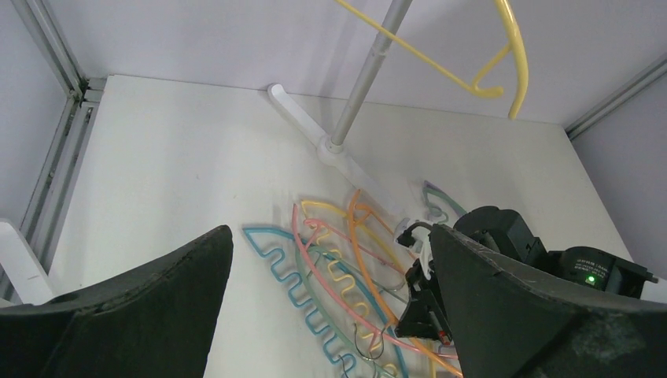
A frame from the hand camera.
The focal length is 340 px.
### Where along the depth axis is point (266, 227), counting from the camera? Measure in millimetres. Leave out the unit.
567

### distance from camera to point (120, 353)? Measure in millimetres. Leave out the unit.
71

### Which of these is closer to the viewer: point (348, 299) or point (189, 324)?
point (189, 324)

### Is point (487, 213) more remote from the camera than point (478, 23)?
No

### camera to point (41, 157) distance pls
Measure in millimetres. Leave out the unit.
551

